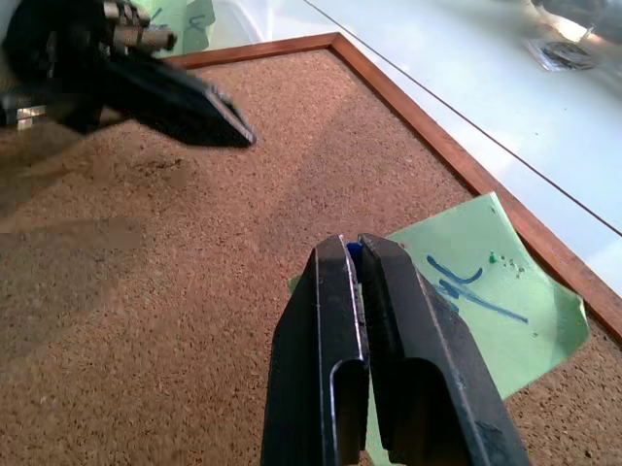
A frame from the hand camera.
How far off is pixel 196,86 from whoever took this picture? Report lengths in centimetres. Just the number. 16.0
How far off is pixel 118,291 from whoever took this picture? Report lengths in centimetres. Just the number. 15.9
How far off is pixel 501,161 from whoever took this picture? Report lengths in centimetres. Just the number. 22.4
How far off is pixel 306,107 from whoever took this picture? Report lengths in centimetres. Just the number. 25.5
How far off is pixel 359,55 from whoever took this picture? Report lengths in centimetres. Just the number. 28.9
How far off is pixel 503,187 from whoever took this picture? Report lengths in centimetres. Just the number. 21.5
